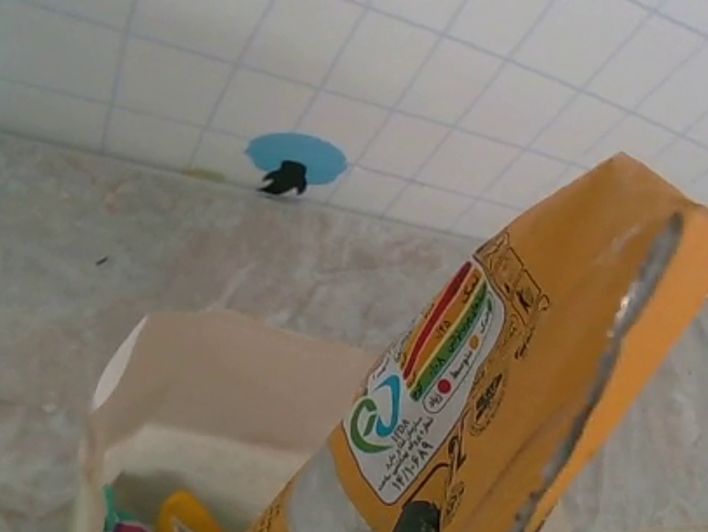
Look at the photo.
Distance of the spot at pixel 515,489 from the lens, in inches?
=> Around 3.0 in
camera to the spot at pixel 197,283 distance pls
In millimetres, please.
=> Around 538 mm
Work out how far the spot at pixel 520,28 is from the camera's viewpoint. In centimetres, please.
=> Around 52.2 cm
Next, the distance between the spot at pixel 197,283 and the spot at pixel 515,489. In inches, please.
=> Around 18.9 in
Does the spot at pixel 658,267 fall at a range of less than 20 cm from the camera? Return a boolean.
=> True
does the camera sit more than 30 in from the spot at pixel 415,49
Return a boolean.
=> False
